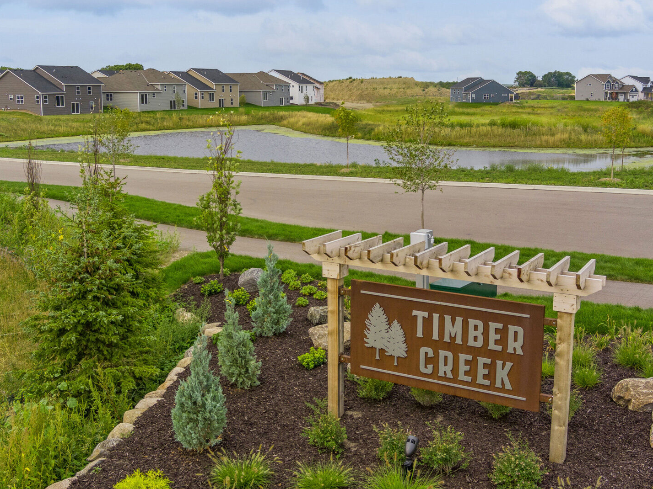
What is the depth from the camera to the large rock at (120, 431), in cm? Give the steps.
Edge pixels: (107, 437), (134, 426)
Physical size across the line of sight ≈ 27.4 cm
Apparent size = √((134 − 107)² + (437 − 426)²) = 29 px
Focal length ≈ 610 px
Depth = focal length × physical size / apparent size = 610 × 27.4 / 29 = 576.3 cm
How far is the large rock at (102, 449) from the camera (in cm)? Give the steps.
Edge pixels: (90, 461), (115, 437)
Physical size across the line of sight ≈ 30.5 cm
Apparent size = √((115 − 90)² + (461 − 437)²) = 35 px
Depth = focal length × physical size / apparent size = 610 × 30.5 / 35 = 531.6 cm
